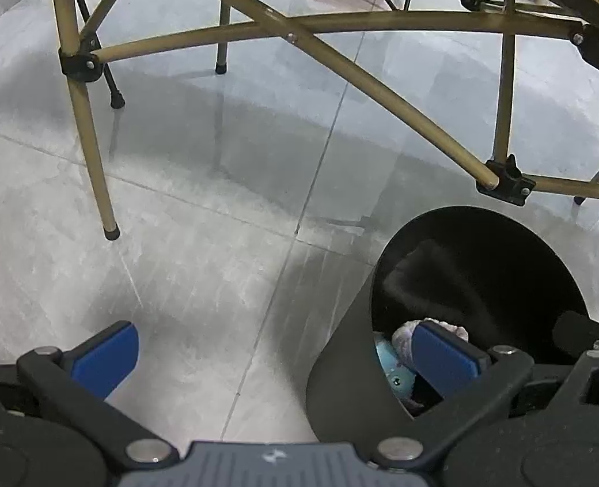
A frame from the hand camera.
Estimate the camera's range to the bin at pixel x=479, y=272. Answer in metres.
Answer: 0.420 m
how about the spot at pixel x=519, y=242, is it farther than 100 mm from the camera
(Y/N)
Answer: Y
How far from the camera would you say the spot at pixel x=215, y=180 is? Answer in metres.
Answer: 0.666 m
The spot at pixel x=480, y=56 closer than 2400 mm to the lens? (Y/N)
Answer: Y
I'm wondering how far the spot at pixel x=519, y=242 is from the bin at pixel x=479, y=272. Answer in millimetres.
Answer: 63 mm
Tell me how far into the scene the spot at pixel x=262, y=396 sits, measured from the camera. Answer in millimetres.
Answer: 510 mm
